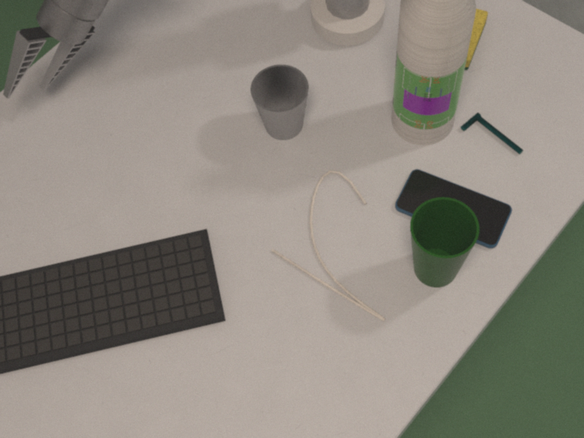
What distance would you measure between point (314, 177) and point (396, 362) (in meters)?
0.282

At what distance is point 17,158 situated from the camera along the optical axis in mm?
1192

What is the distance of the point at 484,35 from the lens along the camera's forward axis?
4.077ft

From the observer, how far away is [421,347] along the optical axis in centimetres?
102.6

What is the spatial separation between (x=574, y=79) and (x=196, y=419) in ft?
2.322

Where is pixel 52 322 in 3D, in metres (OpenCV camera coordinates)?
(-0.303, 0.131, 1.057)

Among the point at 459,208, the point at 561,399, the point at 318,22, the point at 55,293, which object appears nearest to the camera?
the point at 459,208

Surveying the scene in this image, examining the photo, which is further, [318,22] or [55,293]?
[318,22]

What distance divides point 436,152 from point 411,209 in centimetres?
10.3

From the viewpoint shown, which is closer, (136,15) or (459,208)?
(459,208)

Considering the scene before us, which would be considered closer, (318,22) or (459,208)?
(459,208)

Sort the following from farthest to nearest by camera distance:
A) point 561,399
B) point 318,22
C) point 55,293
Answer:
point 561,399 → point 318,22 → point 55,293

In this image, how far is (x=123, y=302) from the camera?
1063mm

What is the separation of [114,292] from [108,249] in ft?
0.244

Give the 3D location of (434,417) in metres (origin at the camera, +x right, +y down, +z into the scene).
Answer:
(0.279, 0.388, 1.630)

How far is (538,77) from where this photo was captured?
120.2 cm

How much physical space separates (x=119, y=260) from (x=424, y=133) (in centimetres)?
44.2

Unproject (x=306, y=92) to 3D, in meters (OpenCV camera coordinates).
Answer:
(0.020, -0.168, 1.109)

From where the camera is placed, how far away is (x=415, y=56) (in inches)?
39.44

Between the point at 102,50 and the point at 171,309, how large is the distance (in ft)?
1.481

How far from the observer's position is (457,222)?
101.6cm

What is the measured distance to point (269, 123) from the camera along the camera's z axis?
1.136m

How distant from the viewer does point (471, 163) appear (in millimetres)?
1142
